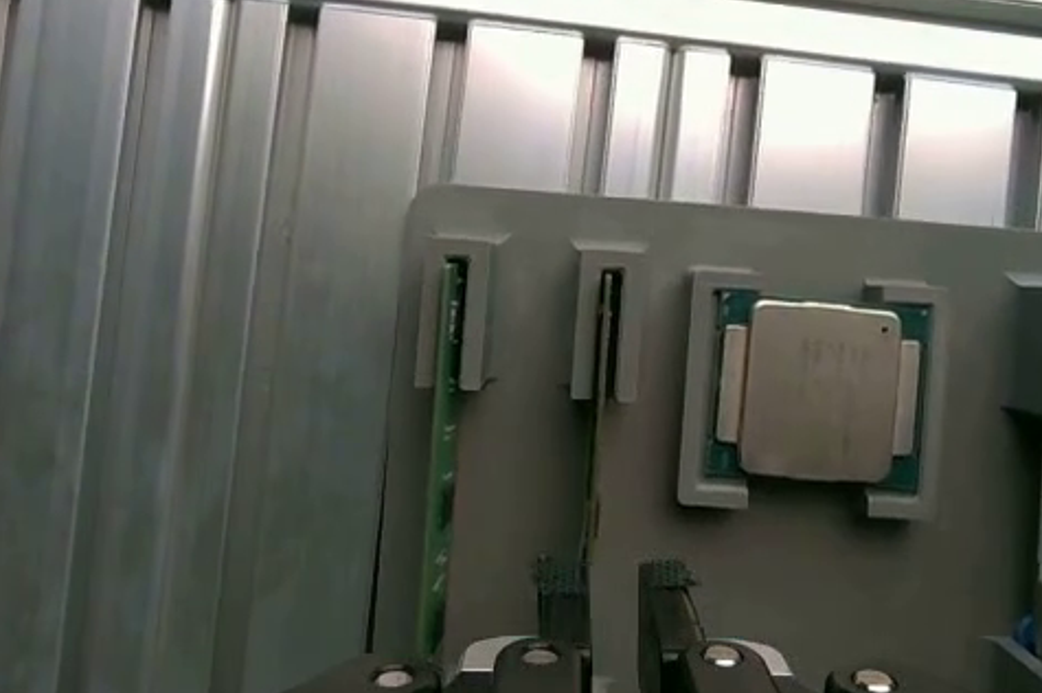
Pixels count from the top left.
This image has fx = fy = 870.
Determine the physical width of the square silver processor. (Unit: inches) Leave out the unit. 1.5
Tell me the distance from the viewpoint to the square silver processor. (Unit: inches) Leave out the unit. 8.3
